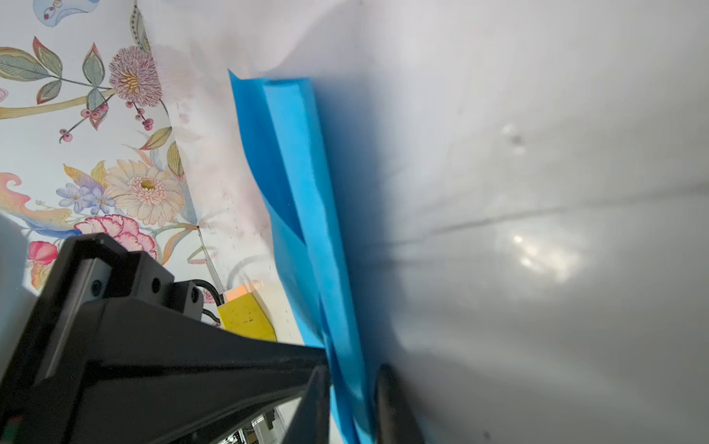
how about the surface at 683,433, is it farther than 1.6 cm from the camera Yes.
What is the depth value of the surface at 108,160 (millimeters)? Roughly 555 mm.
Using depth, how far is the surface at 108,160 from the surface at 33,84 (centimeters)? Roughly 13.9 cm.
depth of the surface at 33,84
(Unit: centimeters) Roughly 46.8 cm.
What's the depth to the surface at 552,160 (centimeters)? Roughly 4.0 cm.
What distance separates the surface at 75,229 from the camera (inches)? Roughly 22.4 in.
